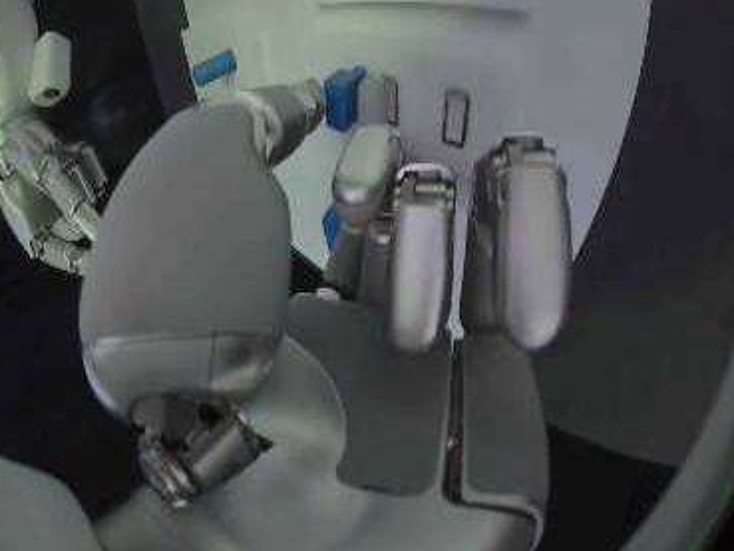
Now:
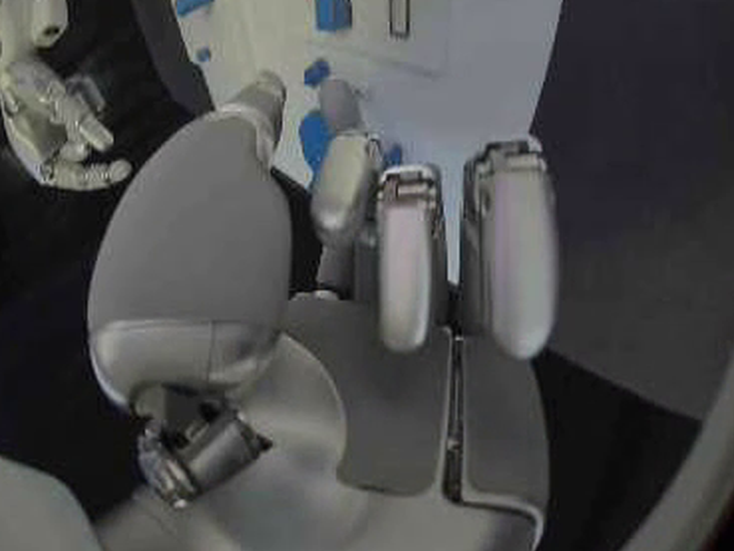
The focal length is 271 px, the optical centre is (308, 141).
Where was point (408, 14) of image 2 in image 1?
[466, 124]
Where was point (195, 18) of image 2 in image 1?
[214, 88]
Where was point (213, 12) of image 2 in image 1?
[234, 85]
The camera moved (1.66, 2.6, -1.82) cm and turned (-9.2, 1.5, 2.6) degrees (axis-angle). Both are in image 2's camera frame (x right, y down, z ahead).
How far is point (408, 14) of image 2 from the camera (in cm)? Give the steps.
Same point in image 1: (466, 124)
Lens distortion: too large to triangulate
Depth by eye ≈ 13.2 cm
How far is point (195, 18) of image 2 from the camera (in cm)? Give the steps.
Same point in image 1: (214, 88)
Lens distortion: too large to triangulate
Depth by eye ≈ 27.5 cm
